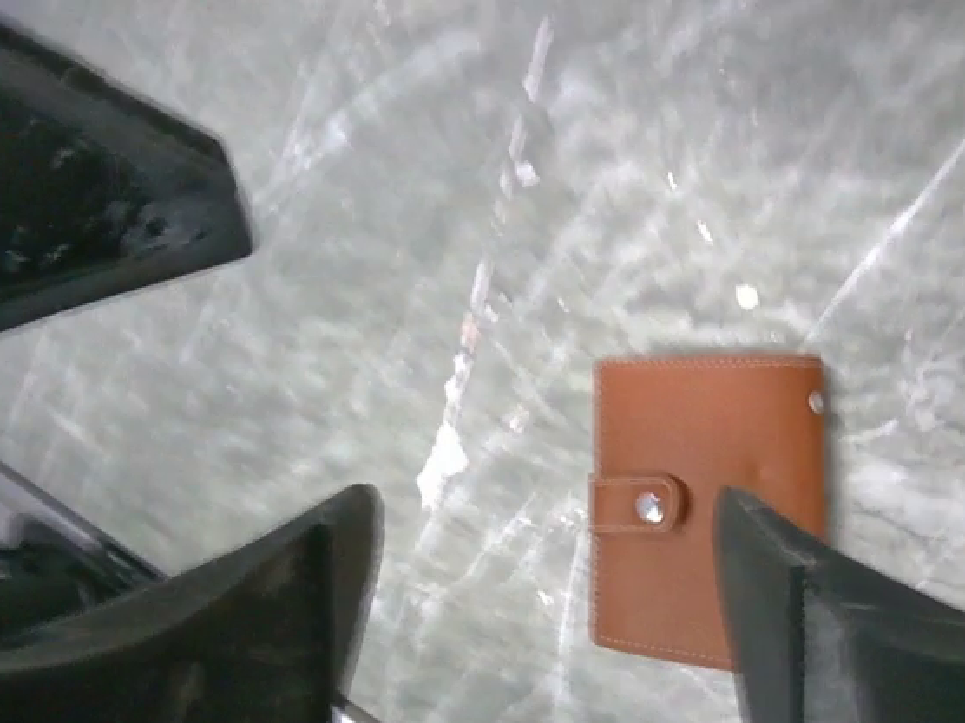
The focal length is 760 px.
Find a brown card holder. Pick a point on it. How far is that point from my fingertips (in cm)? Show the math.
Where the fingertips would meet: pixel (545, 507), depth ≈ 14.9 cm
Brown card holder: pixel (710, 420), depth ≈ 25.2 cm
Forward = object depth - fingertip depth = 25.2 - 14.9 = 10.3 cm
Right of the fingertips ≈ 5.1 cm
Down from the fingertips ≈ -1.6 cm
Total distance = √(forward² + right² + down²) = √(10.3² + 5.1² + (-1.6)²) = 11.6 cm
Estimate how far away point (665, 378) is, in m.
0.26
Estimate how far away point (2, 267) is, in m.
0.10
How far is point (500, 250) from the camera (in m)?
0.32
